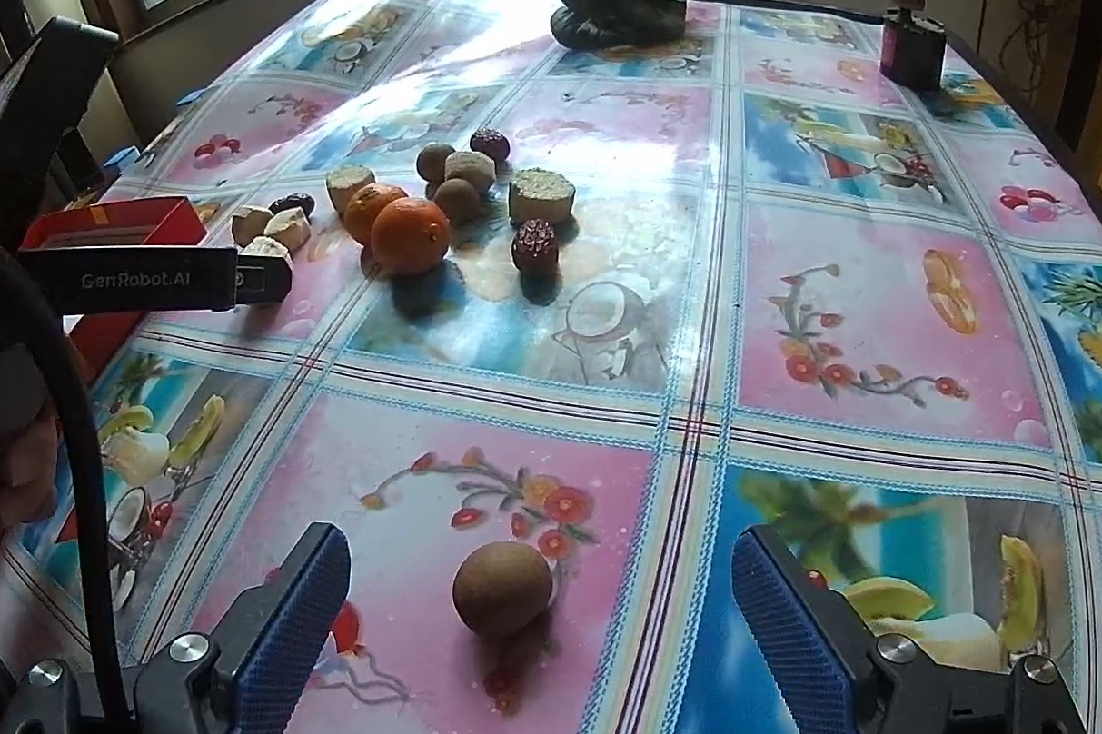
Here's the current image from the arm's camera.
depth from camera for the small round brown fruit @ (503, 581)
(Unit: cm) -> Estimated at 13.2 cm.
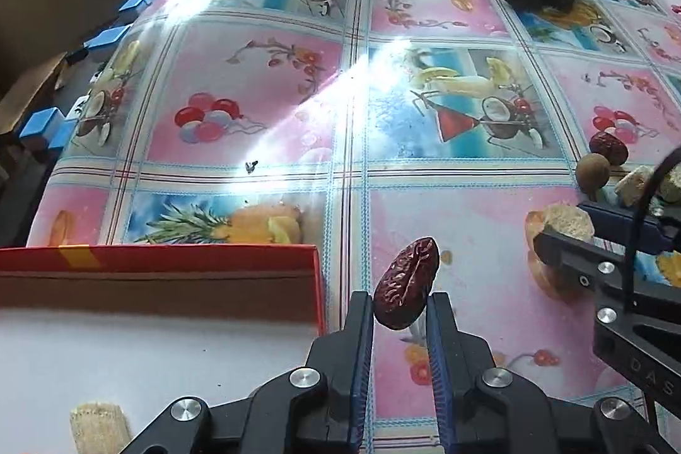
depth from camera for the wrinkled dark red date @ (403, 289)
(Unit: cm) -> Estimated at 12.0 cm.
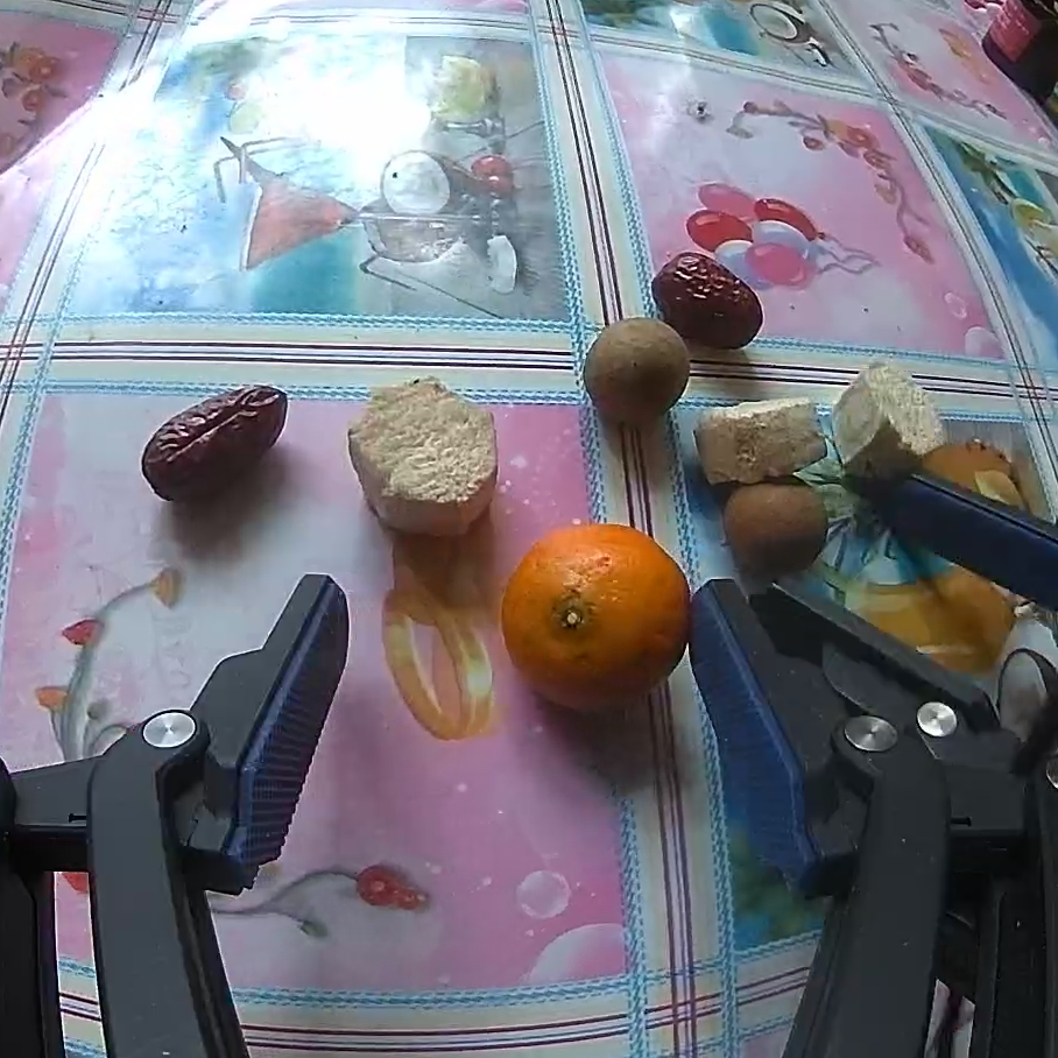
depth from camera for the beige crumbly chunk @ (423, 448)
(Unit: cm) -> Estimated at 13.3 cm.
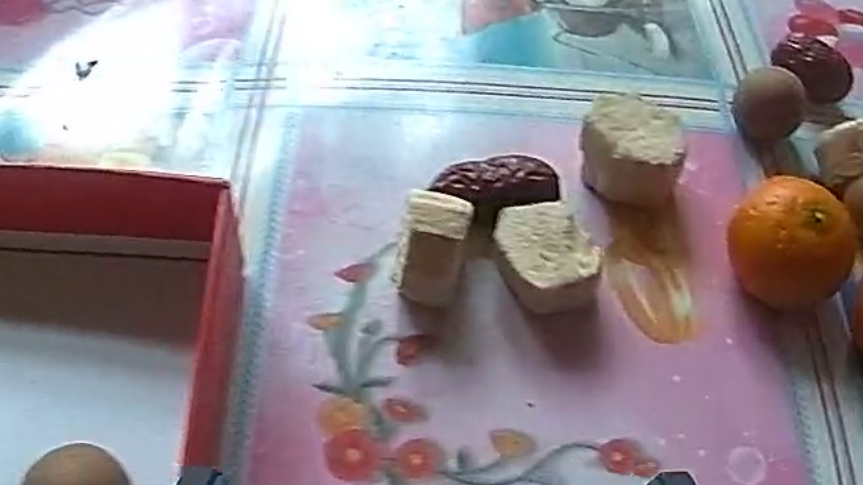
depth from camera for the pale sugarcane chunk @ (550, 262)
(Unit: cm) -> Estimated at 18.6 cm.
